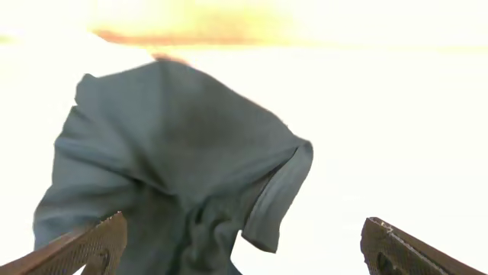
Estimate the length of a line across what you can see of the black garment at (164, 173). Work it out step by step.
Real span ~ 19.8 cm
Edges: (57, 139), (285, 212)
Span in pixels = sqrt((285 - 57)**2 + (212 - 139)**2) = 239 px
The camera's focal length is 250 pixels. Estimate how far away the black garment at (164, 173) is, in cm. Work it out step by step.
Distance = focal length * real span / span in pixels = 250 * 19.8 / 239 = 20.7 cm
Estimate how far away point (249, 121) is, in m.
0.189
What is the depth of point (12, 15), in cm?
26.9
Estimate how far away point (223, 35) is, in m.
0.285
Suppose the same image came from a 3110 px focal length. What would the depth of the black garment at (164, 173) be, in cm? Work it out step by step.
Distance = focal length * real span / span in pixels = 3110 * 19.8 / 239 = 257.6 cm
